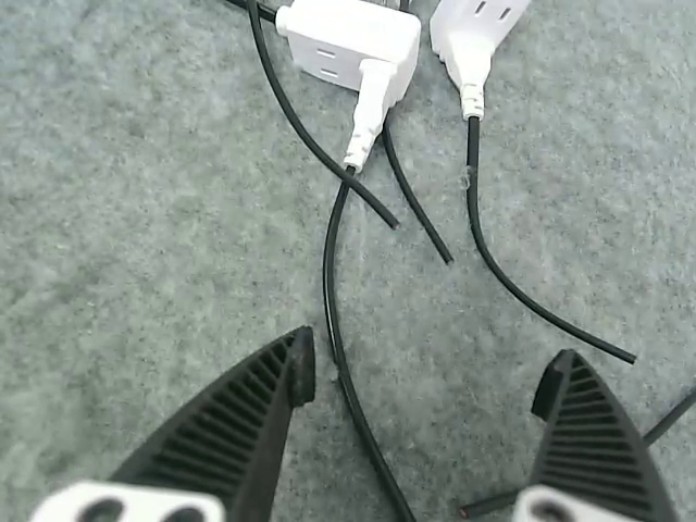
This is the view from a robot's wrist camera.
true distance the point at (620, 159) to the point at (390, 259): 135 mm
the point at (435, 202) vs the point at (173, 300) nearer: the point at (173, 300)
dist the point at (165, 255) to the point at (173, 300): 16 mm
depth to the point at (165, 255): 162 mm
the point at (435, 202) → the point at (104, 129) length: 124 mm
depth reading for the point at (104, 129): 170 mm
